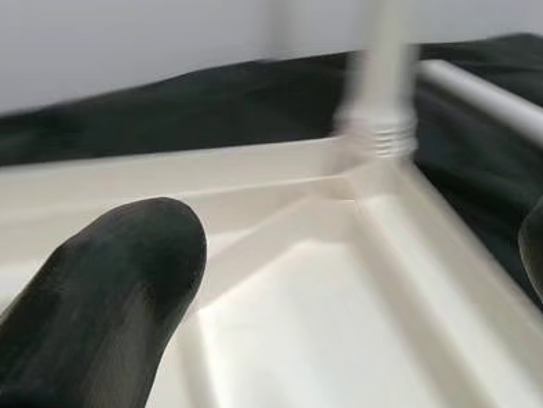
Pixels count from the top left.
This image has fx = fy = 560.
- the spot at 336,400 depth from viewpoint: 255mm
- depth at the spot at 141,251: 79mm
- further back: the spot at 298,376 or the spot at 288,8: the spot at 288,8
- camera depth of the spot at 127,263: 75mm
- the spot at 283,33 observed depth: 483mm
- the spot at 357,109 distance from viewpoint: 316mm
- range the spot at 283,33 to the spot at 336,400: 328mm
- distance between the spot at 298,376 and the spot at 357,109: 149mm
